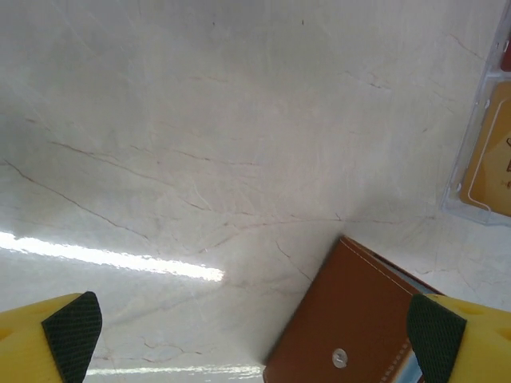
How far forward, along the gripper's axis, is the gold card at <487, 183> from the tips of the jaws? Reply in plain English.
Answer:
The axial distance from the jaws to the gold card at <487, 183> is 13.5 cm.
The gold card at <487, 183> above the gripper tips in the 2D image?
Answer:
Yes.
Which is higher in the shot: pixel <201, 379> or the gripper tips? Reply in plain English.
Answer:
In the shot, the gripper tips appear higher than pixel <201, 379>.
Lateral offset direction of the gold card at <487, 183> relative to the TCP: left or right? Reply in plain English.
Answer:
The side of the gripper that the gold card at <487, 183> is on is the right.
